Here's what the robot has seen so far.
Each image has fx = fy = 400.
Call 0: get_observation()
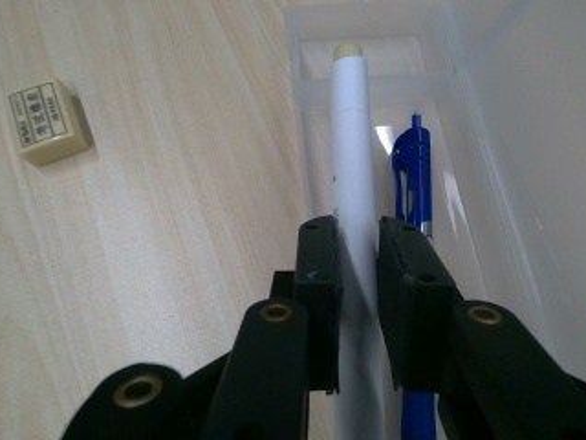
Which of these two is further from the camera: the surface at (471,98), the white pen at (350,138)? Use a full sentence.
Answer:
Of the surface at (471,98) and the white pen at (350,138), the one with the larger depth is the surface at (471,98).
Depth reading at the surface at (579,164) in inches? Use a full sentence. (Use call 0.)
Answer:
The estimated depth of the surface at (579,164) from the camera is 4.7 inches.
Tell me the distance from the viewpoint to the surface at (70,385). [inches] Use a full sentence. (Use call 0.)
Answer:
The z-distance from the camera to the surface at (70,385) is 5.7 inches.
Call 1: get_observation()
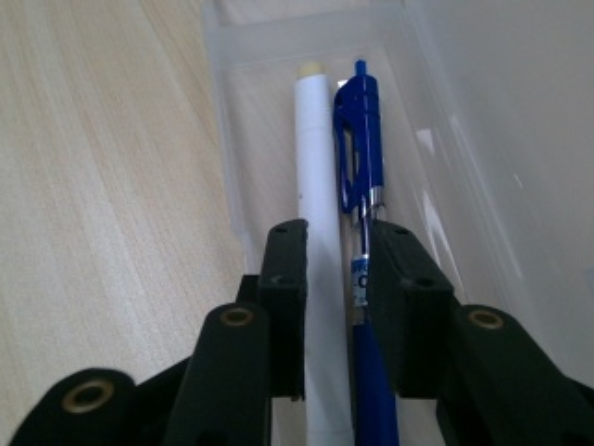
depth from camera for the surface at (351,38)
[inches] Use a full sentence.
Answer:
The camera is separated from the surface at (351,38) by 6.4 inches.
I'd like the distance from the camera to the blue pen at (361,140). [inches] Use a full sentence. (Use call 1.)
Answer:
The depth of the blue pen at (361,140) is 5.3 inches.
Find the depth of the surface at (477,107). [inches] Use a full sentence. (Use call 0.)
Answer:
Judging by eye, the surface at (477,107) is 6.5 inches from the camera.
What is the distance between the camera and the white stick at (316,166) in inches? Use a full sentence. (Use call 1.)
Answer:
The white stick at (316,166) lies at roughly 5.2 inches from the camera.
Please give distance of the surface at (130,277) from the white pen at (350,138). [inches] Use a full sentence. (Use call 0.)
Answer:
The real-world distance between the surface at (130,277) and the white pen at (350,138) is approximately 4.2 inches.
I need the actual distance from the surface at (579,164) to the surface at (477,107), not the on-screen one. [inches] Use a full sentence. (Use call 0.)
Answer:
The straight-line distance between the surface at (579,164) and the surface at (477,107) is 2.2 inches.
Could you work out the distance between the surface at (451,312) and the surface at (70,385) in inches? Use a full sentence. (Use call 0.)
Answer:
Going straight from the surface at (451,312) to the surface at (70,385) covers 5.5 inches.
